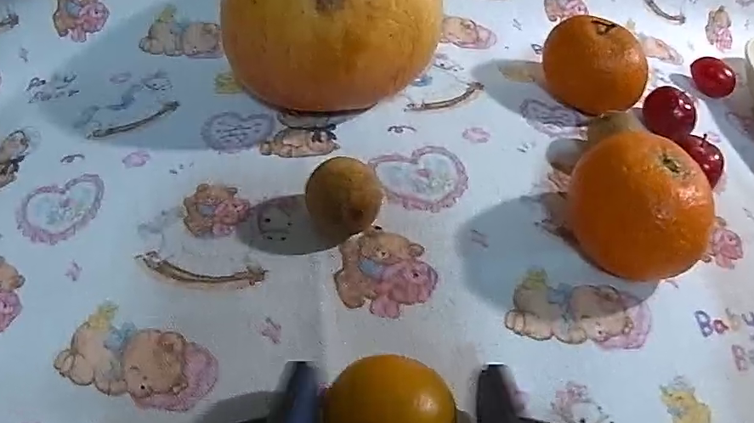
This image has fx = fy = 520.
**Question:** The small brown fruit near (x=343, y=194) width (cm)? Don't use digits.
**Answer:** two centimetres

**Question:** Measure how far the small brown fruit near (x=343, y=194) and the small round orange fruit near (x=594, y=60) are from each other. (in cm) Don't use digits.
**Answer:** thirteen centimetres

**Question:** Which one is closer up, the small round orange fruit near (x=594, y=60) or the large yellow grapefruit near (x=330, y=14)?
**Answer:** the large yellow grapefruit

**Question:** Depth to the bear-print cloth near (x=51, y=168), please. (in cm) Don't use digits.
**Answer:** seventeen centimetres

